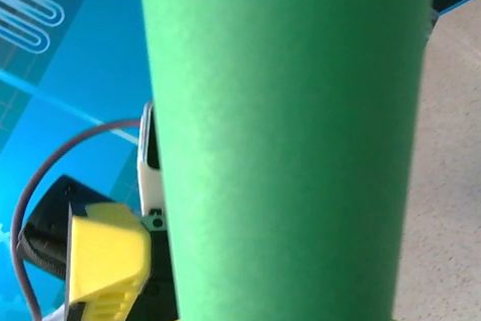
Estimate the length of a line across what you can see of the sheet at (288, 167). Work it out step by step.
Real size ≈ 3.0 cm
Endpoints: (162, 167), (409, 167)
Size in pixels = 409 − 162 = 247 px
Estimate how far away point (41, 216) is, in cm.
26.2
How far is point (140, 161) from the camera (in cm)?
25.1
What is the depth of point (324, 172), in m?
0.042
